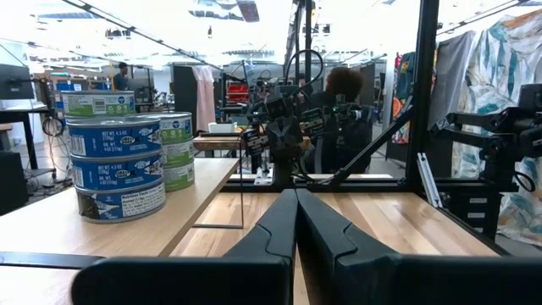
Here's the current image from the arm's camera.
Between the point at (146, 232) and the point at (198, 20), the one more in the foreground is the point at (146, 232).
From the camera's viewpoint, the farther of the point at (135, 166) and the point at (464, 100) is the point at (464, 100).
The point at (30, 53) has a depth from the camera of 4.68 m.
The actual distance between the point at (69, 13) and the point at (464, 100) is close to 5.98 m.
The estimated depth of the point at (49, 63) from the camera is 4.75 m.
Seen from the camera, the point at (69, 13) lies at a depth of 4.53 m.
